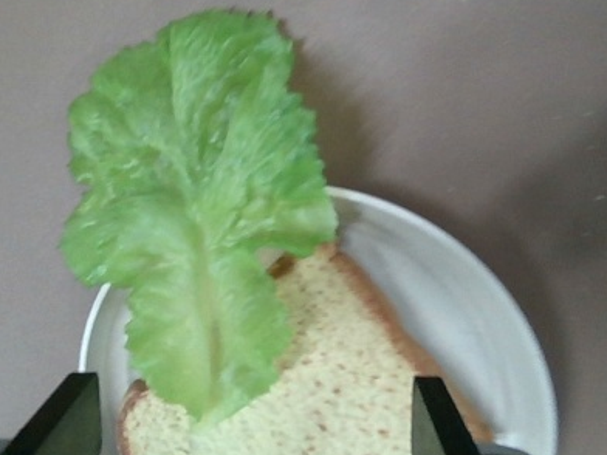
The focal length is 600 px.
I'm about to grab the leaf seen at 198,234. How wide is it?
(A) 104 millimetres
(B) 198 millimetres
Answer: (A)
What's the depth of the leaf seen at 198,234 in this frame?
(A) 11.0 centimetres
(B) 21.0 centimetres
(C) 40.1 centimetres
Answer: (B)
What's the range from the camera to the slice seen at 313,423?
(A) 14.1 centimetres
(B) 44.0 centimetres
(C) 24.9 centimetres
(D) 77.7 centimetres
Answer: (C)
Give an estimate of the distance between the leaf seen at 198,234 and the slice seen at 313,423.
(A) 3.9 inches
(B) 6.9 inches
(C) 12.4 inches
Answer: (A)
